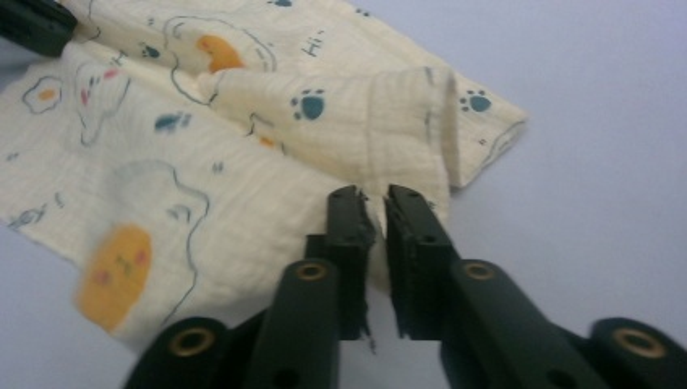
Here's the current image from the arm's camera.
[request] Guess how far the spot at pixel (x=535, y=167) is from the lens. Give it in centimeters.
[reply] About 17.5 cm.
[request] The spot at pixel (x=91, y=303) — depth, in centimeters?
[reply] About 15.1 cm.
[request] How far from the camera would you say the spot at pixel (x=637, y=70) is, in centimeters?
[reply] About 19.9 cm.
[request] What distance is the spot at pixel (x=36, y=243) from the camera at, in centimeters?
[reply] About 17.2 cm.
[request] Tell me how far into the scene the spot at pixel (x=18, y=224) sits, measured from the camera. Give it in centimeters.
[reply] About 17.7 cm.
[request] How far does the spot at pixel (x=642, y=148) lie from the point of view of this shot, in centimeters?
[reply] About 17.6 cm.
